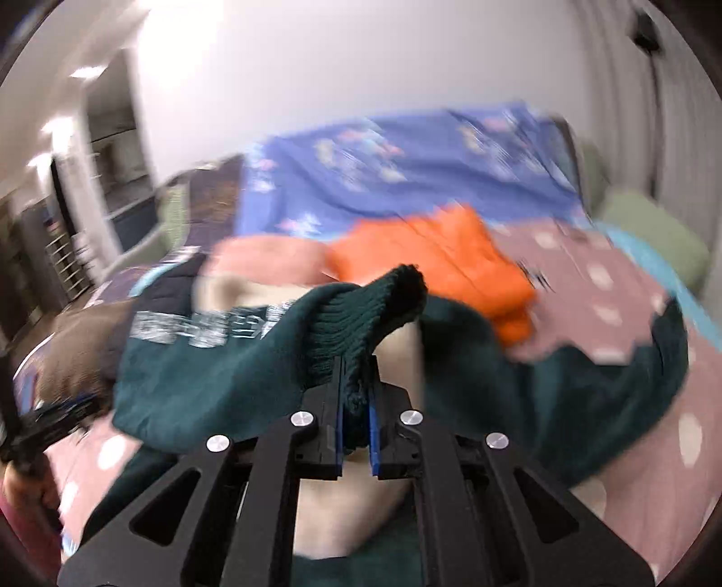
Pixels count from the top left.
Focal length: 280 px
depth at the spot at <315, 91> (cm):
102
distance camera to the spot at <401, 425> (cm):
7
the spot at <147, 290> to the spot at <249, 281> depth separation (cm):
14
straight-line distance the spot at <384, 137> to the spot at <401, 425> (cm):
114
sensor-to-spot at <222, 441> distance (cm):
6
Distance (the spot at <222, 441>, the spot at <582, 322>) (cm):
49
the spot at <582, 322> or the spot at <384, 137> in front:
spot at <582, 322>
